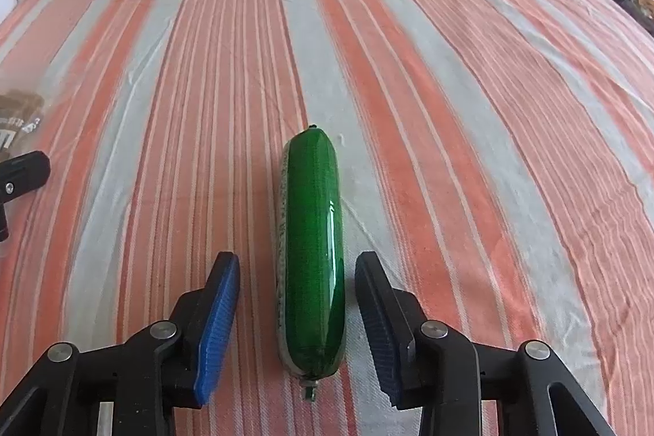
the glossy green plastic-wrapped sausage @ (311, 246) width across - 0.022 meters.
the orange-and-white striped tablecloth @ (499, 114) distance from lens - 0.175 meters.
